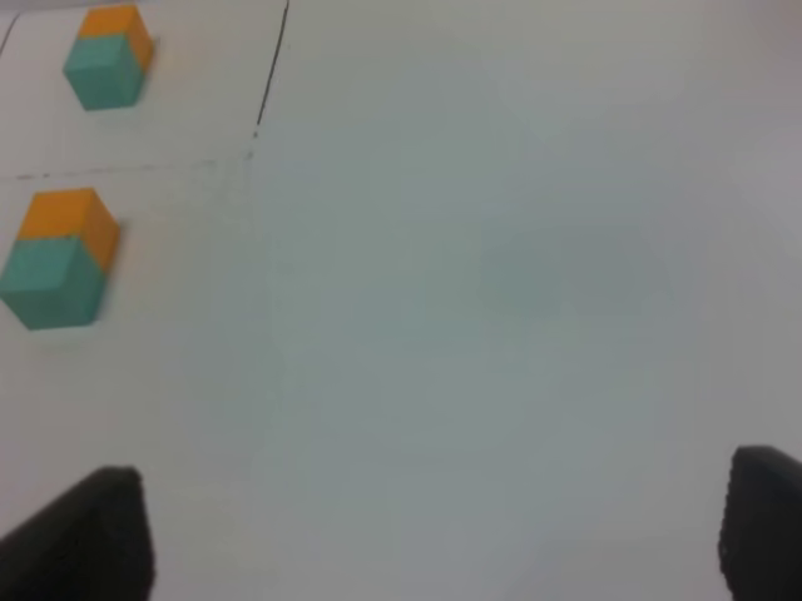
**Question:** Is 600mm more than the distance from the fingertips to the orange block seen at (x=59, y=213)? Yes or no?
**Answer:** yes

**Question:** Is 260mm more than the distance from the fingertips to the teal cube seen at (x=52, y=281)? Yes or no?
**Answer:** no

